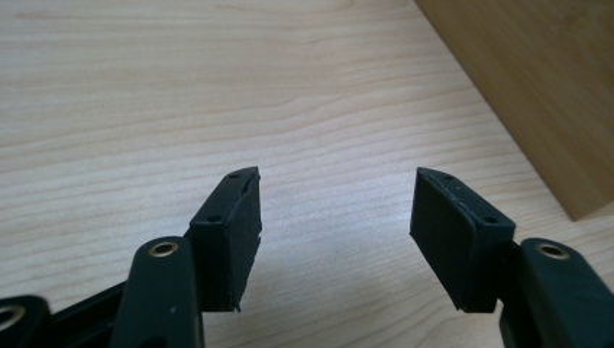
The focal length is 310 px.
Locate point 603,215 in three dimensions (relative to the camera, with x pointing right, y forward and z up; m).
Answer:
(0.137, 0.143, -0.019)

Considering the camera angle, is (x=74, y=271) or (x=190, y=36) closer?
(x=74, y=271)

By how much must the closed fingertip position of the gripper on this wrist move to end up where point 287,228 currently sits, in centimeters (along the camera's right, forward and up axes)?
(-1.8, 1.8, -1.6)

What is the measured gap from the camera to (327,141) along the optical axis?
15.6cm

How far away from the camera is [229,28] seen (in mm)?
199

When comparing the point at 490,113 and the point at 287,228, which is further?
the point at 490,113

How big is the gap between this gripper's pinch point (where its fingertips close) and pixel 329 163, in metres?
0.04

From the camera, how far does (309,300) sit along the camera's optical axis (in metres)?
0.12

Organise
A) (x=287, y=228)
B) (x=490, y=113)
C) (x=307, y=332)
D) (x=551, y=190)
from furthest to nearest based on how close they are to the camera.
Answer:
1. (x=490, y=113)
2. (x=551, y=190)
3. (x=287, y=228)
4. (x=307, y=332)

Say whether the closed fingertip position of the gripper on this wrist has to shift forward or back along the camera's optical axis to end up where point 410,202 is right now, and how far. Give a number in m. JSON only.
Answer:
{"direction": "forward", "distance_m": 0.029}

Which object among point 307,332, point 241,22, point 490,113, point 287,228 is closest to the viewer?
point 307,332

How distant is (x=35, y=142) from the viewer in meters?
0.14

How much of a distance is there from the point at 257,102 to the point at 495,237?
0.13m

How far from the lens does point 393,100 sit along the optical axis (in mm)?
176

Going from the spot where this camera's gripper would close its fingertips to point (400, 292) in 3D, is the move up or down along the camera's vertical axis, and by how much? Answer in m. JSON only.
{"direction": "down", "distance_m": 0.039}

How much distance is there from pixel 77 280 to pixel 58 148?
6.5 centimetres

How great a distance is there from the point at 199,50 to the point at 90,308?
0.528 ft

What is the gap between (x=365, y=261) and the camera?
12.5cm

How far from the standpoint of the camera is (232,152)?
14.8cm

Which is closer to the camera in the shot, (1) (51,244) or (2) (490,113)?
(1) (51,244)

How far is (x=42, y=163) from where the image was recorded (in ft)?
0.45

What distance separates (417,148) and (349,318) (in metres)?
0.09

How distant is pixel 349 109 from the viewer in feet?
0.56

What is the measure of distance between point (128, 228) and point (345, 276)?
0.09 m

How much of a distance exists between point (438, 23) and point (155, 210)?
8.29 inches

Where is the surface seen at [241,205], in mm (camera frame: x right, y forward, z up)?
(-16, 79, -8)

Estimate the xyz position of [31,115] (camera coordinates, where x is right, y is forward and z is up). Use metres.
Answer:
(-0.133, 0.150, 0.028)
